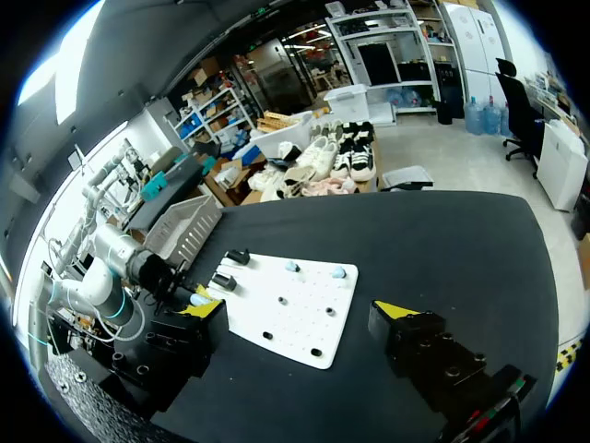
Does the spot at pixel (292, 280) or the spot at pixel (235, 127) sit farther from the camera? spot at pixel (235, 127)
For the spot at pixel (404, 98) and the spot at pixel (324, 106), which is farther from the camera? spot at pixel (324, 106)
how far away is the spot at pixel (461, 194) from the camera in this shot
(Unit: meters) 0.28
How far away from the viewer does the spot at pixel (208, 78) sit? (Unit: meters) 2.50
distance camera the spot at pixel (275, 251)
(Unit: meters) 0.38
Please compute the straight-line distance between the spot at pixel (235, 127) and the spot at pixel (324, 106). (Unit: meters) 1.90
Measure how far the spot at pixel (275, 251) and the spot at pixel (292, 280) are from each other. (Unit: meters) 0.09
